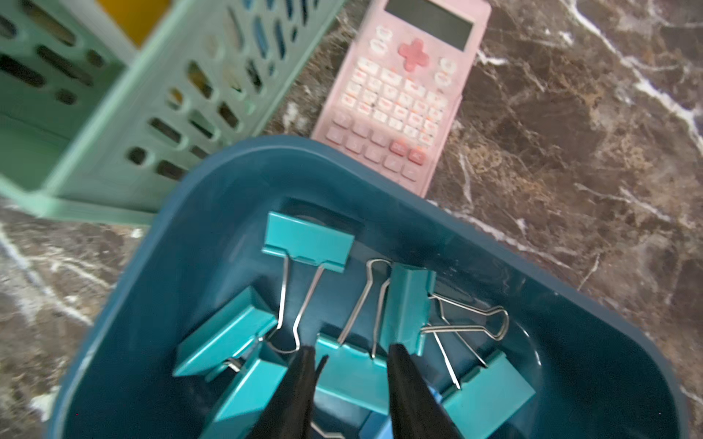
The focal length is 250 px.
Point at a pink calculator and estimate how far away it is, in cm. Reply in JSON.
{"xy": [394, 99], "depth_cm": 15.9}
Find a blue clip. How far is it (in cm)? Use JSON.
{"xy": [406, 314], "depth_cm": 14.5}
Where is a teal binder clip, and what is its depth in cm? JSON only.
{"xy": [245, 319], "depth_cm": 13.7}
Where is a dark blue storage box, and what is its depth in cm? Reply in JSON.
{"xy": [599, 374], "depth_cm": 13.7}
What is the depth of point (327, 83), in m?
0.171
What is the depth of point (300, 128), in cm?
16.7
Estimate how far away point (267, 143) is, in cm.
9.9
